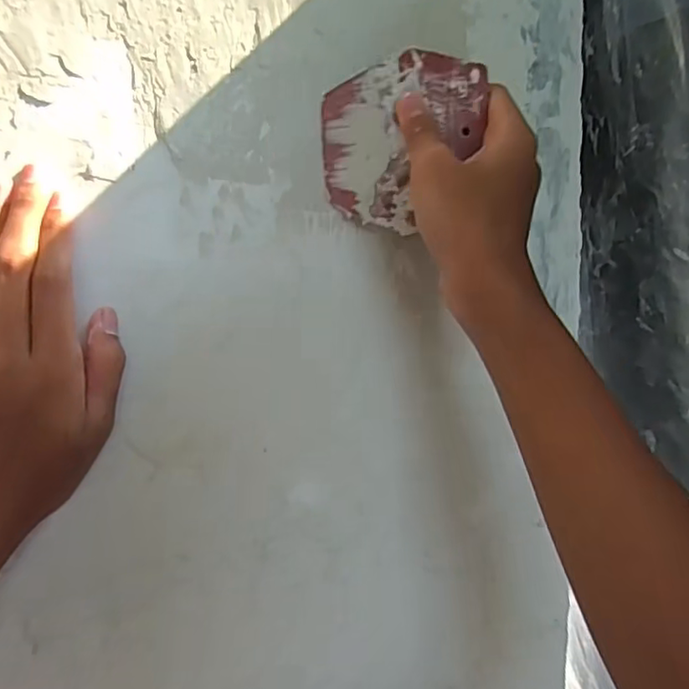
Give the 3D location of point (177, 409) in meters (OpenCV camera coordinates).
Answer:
(-0.095, 0.037, 0.333)

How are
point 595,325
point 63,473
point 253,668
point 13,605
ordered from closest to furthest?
point 63,473 → point 13,605 → point 253,668 → point 595,325

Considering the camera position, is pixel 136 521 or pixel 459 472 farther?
pixel 459 472

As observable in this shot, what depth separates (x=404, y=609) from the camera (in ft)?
1.348

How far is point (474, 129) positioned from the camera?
32.1cm

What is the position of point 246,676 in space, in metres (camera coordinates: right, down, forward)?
(-0.062, 0.208, 0.374)

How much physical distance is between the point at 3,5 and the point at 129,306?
15.2cm

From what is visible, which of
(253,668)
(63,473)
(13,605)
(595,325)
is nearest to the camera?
(63,473)

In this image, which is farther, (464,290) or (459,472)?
(459,472)

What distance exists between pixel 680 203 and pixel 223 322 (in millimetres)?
311

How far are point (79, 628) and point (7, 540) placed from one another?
0.283ft

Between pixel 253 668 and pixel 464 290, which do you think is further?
pixel 253 668

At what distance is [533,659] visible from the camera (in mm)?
473

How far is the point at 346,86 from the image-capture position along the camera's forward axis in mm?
332

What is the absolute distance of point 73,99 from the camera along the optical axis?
11.30 inches

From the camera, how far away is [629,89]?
398 mm

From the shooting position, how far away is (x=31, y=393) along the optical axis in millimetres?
268

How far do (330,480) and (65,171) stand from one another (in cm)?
23.3

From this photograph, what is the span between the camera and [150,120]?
0.302 meters

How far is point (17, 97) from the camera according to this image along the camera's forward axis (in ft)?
0.905

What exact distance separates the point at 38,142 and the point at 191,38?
0.096 meters

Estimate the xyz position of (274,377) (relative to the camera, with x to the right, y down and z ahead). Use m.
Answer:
(-0.042, 0.020, 0.353)

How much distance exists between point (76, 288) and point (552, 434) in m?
0.243
